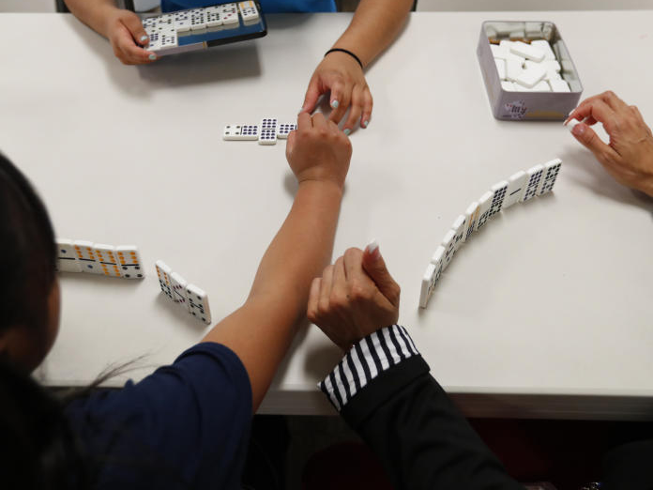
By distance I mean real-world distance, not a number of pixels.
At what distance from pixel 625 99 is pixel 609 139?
0.48ft

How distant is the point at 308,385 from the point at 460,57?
0.74m

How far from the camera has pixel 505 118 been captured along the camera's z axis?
1.04m

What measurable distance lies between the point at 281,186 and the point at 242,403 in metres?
0.40

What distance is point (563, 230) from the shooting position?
2.90 ft

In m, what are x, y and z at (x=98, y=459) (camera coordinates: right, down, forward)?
(-0.19, 0.18, 0.51)

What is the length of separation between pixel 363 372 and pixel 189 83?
0.67m

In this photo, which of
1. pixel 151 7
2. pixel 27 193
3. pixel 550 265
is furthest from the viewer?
pixel 151 7

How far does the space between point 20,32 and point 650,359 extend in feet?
4.08

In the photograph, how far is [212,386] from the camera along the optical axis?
61 centimetres

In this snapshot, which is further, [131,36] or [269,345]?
[131,36]

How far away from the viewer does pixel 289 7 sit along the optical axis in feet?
4.24

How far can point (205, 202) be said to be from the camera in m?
0.90

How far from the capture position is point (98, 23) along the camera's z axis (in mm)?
1170

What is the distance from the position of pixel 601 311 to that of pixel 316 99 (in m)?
0.55

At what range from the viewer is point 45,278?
506 millimetres

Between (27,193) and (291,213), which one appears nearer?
(27,193)

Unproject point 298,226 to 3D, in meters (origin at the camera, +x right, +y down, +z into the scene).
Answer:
(-0.04, -0.03, 0.83)

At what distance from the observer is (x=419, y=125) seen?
103 cm

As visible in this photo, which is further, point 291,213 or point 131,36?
point 131,36

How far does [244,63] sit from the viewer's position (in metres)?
1.15

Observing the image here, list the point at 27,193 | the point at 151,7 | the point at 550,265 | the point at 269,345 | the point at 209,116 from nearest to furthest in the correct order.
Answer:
the point at 27,193 < the point at 269,345 < the point at 550,265 < the point at 209,116 < the point at 151,7

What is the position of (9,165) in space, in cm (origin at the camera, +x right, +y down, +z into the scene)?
(-27, -7, 50)
